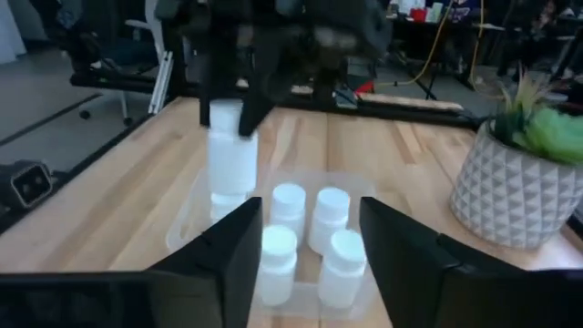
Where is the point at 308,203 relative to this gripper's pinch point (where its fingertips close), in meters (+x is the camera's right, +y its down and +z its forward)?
(0.013, 0.033, 0.262)

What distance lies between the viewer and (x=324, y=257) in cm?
27.2

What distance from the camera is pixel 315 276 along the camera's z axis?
0.32 meters

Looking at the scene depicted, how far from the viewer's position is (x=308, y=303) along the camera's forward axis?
0.936 feet

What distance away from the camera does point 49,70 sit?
3281 millimetres

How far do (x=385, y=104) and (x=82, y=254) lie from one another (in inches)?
27.01

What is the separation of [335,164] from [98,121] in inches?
97.77

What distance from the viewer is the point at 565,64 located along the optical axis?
3555 millimetres

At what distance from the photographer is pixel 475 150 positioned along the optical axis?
389 mm

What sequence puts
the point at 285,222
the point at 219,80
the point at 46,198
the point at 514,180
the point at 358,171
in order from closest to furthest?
the point at 219,80 → the point at 285,222 → the point at 514,180 → the point at 46,198 → the point at 358,171

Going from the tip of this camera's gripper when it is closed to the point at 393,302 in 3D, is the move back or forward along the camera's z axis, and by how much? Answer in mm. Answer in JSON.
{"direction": "back", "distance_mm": 24}

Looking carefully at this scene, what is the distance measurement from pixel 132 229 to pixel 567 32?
16.362ft

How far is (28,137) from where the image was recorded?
210.1 centimetres

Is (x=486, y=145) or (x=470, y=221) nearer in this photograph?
(x=486, y=145)

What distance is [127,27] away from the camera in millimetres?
2603

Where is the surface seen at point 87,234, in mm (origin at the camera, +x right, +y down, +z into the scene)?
(-236, 85, 345)

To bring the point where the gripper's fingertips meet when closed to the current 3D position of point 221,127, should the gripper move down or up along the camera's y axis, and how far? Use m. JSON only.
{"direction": "up", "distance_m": 0.044}

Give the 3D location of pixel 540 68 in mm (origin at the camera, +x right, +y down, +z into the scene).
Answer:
(3243, -1206, 3796)

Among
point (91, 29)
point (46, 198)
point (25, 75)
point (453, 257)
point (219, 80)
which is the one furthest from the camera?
point (25, 75)

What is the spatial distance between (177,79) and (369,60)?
624 mm

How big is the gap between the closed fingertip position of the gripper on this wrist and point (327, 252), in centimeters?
17.4

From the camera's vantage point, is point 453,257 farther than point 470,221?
No

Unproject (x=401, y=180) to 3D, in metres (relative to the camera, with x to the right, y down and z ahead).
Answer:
(0.188, 0.031, 0.499)

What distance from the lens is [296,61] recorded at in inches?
8.41

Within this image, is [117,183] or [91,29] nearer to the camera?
[117,183]

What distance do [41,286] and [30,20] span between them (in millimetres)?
5103

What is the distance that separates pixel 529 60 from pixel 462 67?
79.3 cm
